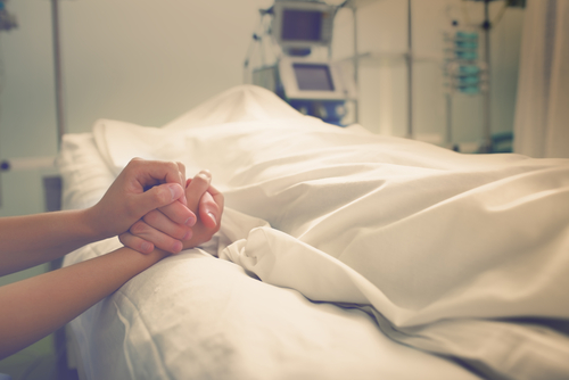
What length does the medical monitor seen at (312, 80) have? 34.0 cm
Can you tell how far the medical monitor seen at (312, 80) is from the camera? 188.5 cm
